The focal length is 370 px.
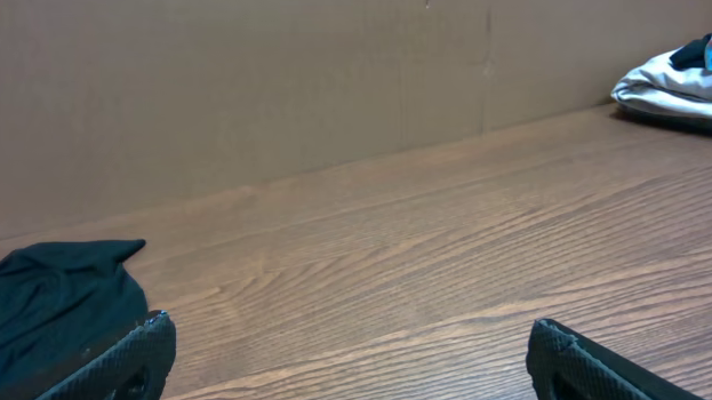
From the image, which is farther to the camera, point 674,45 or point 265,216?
point 674,45

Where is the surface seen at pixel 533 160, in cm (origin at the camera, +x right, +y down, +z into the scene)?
(25.6, -5.7, 53.6)

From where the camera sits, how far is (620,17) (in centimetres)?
61.4

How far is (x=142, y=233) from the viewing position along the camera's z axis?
1.710ft

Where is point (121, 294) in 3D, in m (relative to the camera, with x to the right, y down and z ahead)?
(-0.253, 0.102, 0.396)

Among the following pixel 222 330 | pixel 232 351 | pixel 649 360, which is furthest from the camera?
pixel 222 330

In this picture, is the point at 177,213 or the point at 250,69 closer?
the point at 250,69

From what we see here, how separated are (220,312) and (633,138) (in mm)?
611

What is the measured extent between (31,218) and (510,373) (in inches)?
26.72

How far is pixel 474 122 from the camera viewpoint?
2.115 ft

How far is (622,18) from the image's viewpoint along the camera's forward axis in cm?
61.6

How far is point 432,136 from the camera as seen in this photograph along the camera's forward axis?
639mm

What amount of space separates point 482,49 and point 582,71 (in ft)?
0.680

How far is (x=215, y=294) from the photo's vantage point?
0.384 m

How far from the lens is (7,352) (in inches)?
13.55

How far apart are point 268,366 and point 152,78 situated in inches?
16.19

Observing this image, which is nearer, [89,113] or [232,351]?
[232,351]

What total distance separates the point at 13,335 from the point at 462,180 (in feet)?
1.756

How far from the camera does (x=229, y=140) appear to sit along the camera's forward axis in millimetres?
561

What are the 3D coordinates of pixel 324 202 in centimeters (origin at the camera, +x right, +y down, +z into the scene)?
(-4.5, 0.4, 51.9)

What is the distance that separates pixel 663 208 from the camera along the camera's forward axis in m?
0.396

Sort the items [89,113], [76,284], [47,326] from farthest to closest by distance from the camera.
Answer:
[89,113]
[76,284]
[47,326]

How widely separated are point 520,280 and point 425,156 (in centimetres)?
30.7
